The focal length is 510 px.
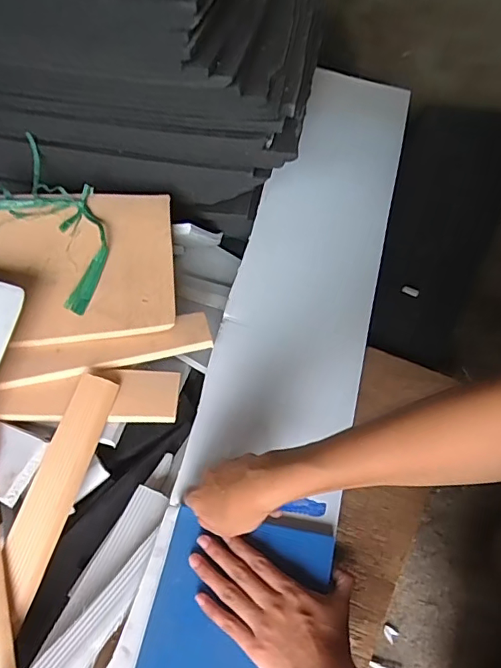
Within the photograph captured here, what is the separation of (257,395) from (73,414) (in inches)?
7.41

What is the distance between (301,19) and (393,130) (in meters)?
0.229

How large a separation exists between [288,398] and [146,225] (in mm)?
246

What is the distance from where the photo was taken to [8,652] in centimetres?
42.2

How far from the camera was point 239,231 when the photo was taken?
0.703 metres

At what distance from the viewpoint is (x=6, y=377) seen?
52.3 centimetres

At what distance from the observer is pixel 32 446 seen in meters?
0.490

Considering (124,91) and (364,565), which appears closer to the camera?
(364,565)

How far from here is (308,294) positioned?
0.625m

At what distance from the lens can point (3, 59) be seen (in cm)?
55.6

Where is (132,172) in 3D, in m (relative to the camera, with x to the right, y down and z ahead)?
(-0.135, -0.184, 0.634)

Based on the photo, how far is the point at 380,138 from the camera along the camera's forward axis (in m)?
0.764

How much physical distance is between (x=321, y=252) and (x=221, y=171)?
0.154 metres

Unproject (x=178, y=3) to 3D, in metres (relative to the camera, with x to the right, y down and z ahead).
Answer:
(-0.058, -0.273, 0.467)

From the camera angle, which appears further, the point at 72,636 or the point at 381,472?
the point at 72,636

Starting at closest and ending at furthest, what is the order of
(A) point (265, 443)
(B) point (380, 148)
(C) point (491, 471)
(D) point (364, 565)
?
(C) point (491, 471) → (D) point (364, 565) → (A) point (265, 443) → (B) point (380, 148)

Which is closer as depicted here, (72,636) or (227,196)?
(72,636)

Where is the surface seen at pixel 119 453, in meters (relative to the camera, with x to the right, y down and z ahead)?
(-0.149, 0.140, 0.590)

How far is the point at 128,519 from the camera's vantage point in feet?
1.644

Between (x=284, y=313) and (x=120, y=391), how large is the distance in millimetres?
208

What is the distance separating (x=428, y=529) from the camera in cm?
56.1

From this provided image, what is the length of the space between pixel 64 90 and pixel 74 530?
446mm

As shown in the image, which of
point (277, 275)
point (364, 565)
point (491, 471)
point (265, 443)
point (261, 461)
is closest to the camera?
point (491, 471)
